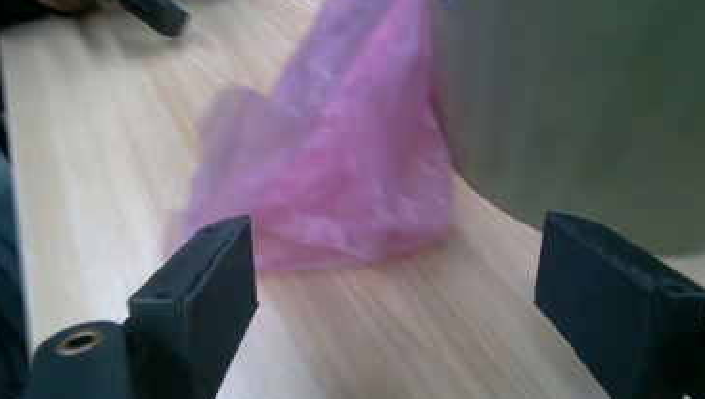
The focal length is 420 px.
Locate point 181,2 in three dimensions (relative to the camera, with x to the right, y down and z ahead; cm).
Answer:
(-13.5, -15.5, 33.5)

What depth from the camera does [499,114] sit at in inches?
5.81

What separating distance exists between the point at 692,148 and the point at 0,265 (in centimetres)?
35.4

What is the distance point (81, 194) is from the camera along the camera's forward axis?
202mm

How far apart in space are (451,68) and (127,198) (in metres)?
0.157

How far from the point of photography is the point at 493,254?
16.0 centimetres

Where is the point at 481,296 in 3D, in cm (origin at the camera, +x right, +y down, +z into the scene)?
(4.7, 3.5, 14.9)

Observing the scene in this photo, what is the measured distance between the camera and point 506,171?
6.28 inches

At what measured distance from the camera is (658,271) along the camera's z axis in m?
0.069

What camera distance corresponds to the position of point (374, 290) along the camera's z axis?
0.154m

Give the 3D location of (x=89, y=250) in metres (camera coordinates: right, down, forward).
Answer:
(-0.112, 0.022, 0.179)

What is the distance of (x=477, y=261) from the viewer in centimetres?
15.8

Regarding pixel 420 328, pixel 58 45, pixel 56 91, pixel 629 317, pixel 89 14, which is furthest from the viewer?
pixel 89 14

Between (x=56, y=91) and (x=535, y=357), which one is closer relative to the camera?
(x=535, y=357)

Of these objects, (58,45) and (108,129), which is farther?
(58,45)

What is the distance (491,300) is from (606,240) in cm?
7.1

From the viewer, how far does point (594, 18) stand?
0.104 metres

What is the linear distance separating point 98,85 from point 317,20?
14.5 centimetres

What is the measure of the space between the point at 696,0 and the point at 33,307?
0.748ft

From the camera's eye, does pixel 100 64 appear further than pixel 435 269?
Yes

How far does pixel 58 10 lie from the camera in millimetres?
334

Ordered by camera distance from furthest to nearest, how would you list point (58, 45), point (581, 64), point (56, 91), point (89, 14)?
1. point (89, 14)
2. point (58, 45)
3. point (56, 91)
4. point (581, 64)

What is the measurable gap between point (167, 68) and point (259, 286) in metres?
0.183
